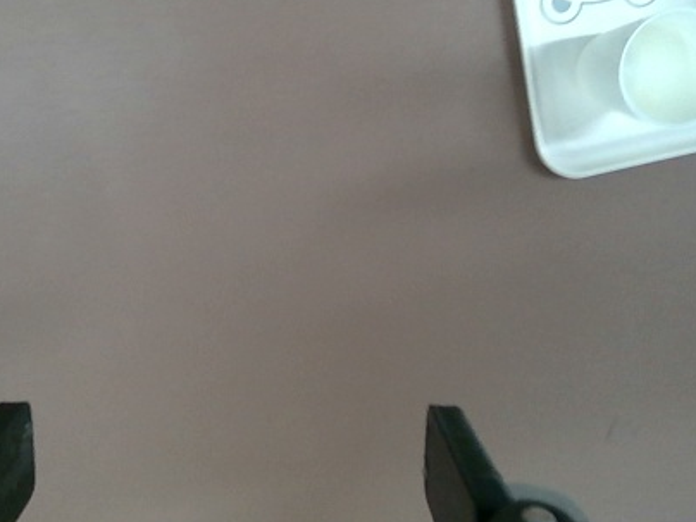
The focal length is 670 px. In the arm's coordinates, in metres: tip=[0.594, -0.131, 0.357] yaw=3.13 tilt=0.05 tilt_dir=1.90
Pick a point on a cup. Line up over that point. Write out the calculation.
Cup: at (662, 69)
Where the gripper would land: (250, 206)
Error right in the image ~ 0.280 m
Error up in the image ~ 0.098 m
Image right, in the arm's axes = (cos(yaw), sin(yaw)) = (cos(3.13), sin(3.13)) = (-1.000, 0.012)
Image up, in the arm's axes = (-sin(yaw), cos(yaw)) = (-0.012, -1.000)
Move = error right * image right + error up * image up = 0.280 * (-1.000, 0.012) + 0.098 * (-0.012, -1.000) = (-0.281, -0.095) m
Goal = tip + move = (0.594, -0.131) + (-0.281, -0.095) = (0.313, -0.226) m
Length of the move = sqrt((-0.281)**2 + (-0.095)**2) = 0.297 m
Lined up already (within 0.02 m)? 0.297 >= 0.02, so no
